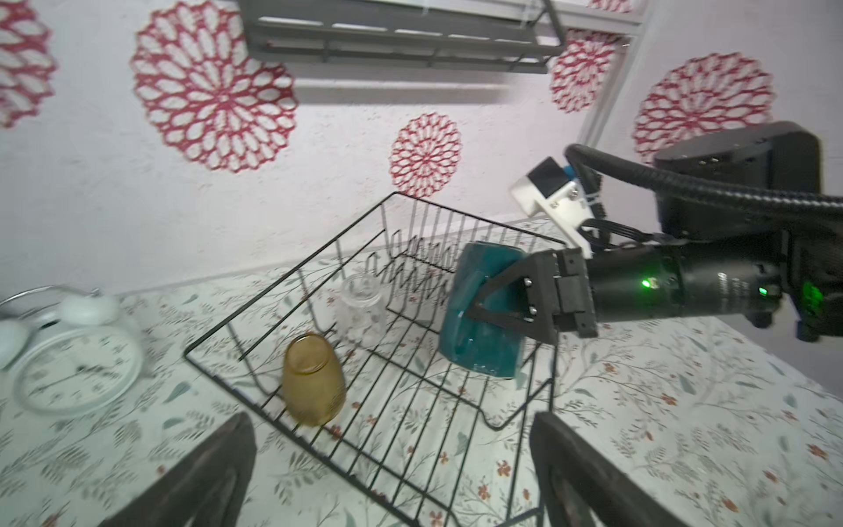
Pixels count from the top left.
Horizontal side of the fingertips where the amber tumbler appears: left
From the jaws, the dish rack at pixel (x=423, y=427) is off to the right as seen in the photo.
